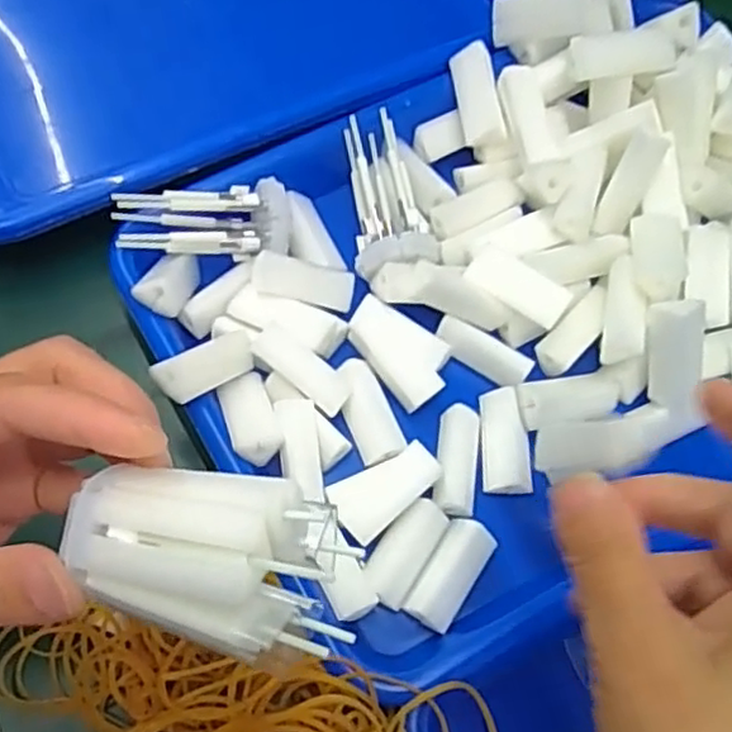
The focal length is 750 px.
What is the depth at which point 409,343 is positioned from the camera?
1.117 ft

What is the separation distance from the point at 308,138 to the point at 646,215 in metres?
0.161

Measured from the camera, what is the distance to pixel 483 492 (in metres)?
0.324

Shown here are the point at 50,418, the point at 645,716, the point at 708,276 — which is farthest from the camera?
the point at 708,276

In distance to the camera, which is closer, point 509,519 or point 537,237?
point 509,519

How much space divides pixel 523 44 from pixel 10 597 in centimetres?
34.1

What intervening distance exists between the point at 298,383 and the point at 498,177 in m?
0.150

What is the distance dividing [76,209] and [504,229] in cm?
19.7

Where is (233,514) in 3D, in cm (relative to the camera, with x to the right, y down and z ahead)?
(-3.2, 3.6, 17.6)

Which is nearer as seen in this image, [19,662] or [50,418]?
[50,418]

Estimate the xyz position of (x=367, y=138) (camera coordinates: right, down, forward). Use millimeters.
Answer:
(0, -107, 386)

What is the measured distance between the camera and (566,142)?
0.389m

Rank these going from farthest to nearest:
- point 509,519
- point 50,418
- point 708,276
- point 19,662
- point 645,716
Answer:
point 708,276
point 509,519
point 19,662
point 50,418
point 645,716

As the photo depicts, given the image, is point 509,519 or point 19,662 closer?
point 19,662

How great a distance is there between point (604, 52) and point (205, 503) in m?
0.302

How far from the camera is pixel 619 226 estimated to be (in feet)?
1.201

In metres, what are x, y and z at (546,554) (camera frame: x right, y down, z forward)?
(0.076, 0.081, 0.313)

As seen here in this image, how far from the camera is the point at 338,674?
0.261 metres

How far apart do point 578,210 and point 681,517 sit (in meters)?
0.168

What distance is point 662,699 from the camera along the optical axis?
0.162 meters

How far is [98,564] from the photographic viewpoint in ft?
0.596

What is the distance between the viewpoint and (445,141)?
1.312ft

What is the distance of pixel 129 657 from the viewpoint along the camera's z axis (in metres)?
0.266
